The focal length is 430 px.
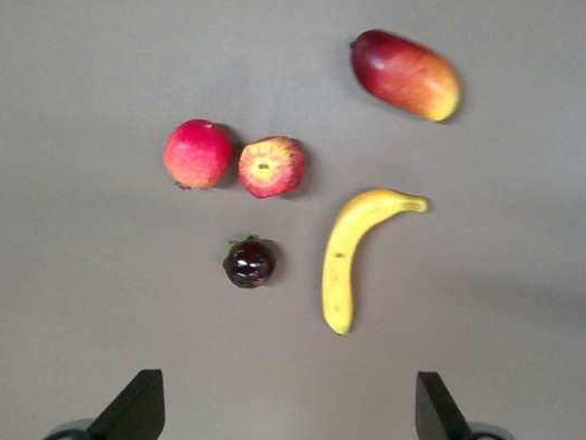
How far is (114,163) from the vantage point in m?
0.594

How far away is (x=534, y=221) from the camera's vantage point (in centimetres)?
44.7

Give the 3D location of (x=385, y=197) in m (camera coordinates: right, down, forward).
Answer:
(0.101, -0.025, 0.466)

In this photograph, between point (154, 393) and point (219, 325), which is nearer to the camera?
point (154, 393)

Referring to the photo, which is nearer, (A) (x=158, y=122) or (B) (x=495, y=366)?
(B) (x=495, y=366)

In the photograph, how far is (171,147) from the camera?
48.6 centimetres

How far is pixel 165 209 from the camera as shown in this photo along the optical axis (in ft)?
1.916

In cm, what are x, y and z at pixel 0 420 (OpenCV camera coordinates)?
(-50.8, 35.0, 75.9)

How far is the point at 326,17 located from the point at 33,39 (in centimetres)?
40.3

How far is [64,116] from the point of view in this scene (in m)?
0.604

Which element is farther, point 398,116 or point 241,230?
point 241,230

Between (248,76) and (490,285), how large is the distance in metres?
0.372

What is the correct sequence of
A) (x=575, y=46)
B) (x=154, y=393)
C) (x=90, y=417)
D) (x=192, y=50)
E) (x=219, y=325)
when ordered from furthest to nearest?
(x=90, y=417) → (x=219, y=325) → (x=192, y=50) → (x=575, y=46) → (x=154, y=393)

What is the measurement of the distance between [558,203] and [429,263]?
150 millimetres

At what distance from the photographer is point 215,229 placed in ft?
1.862

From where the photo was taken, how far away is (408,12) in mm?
448

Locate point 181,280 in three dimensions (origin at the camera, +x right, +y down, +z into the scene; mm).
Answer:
(-153, 83, 597)

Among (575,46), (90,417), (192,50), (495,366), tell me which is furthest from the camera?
(90,417)

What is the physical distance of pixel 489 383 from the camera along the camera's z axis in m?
0.493

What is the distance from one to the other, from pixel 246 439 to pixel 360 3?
590 millimetres

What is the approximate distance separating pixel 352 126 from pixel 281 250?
0.176 metres

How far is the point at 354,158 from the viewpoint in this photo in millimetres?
495

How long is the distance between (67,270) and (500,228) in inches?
23.63
